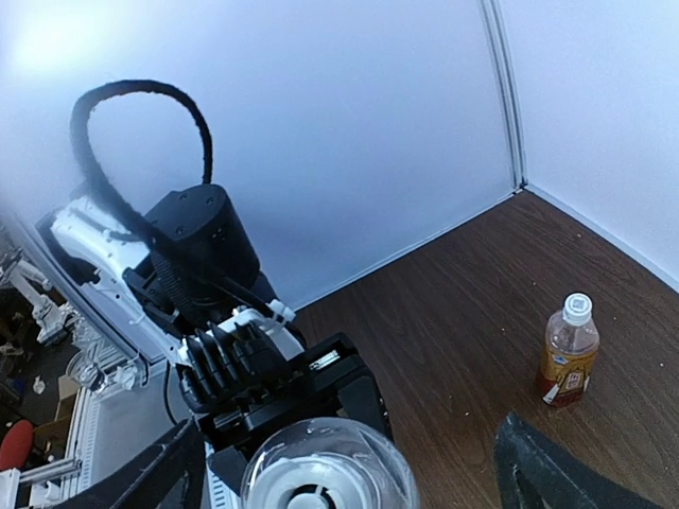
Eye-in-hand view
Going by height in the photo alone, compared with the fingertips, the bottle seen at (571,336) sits higher.
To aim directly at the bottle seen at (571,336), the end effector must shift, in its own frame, down.
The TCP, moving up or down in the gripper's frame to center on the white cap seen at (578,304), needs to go 9 centimetres down.
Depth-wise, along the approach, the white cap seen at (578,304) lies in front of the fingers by 20 centimetres.
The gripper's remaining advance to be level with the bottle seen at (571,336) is 20 centimetres.
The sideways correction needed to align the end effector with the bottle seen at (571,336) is 23 centimetres to the right.
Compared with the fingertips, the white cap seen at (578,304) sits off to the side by 23 centimetres to the right.
